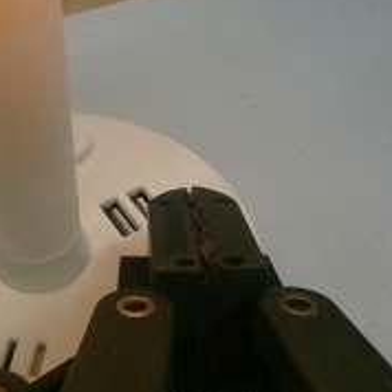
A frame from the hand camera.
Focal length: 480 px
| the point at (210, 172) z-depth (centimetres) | 14.3 |
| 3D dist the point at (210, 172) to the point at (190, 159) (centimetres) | 0.8 |
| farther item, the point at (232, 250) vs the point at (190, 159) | point at (190, 159) |
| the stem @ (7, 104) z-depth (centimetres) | 7.3 |
